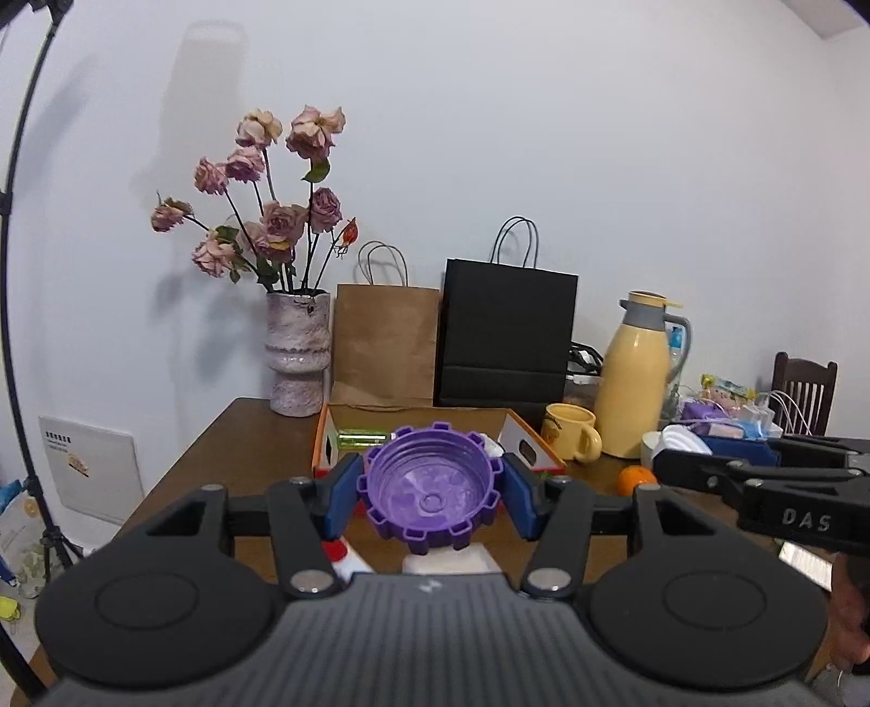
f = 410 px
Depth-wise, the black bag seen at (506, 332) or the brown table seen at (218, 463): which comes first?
brown table
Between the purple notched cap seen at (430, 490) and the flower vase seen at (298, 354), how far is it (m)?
0.627
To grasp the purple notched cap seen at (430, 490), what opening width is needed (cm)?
4.9
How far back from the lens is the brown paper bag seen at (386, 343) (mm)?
788
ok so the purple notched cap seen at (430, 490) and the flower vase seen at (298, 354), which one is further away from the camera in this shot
flower vase
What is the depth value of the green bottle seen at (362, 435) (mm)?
657
